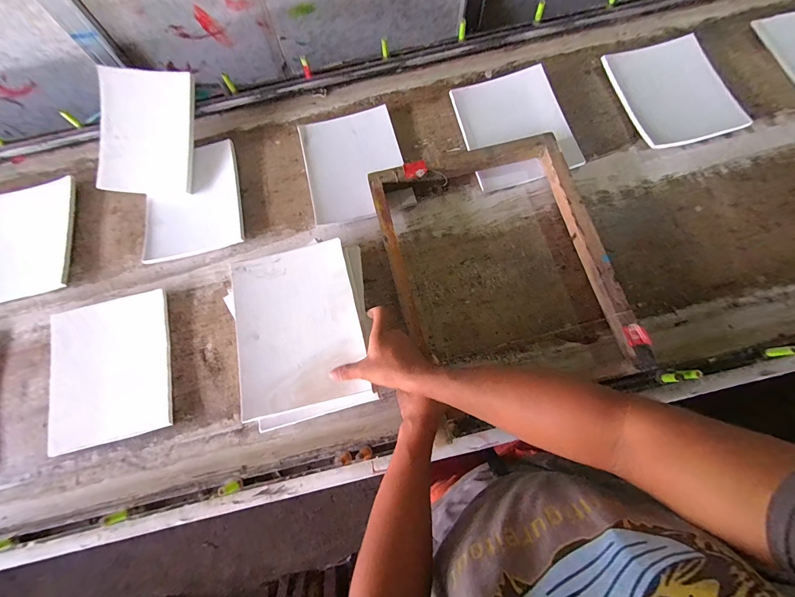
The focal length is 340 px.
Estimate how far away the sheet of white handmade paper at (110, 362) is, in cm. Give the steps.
Edge pixels: (161, 289), (48, 455)
True size: about 38.6 cm
Size in the image = sqrt((161 - 48)^2 + (455 - 289)^2) = 201 px
Distance from the camera = focal length * true size / size in the image = 340 * 38.6 / 201 = 65.3 cm
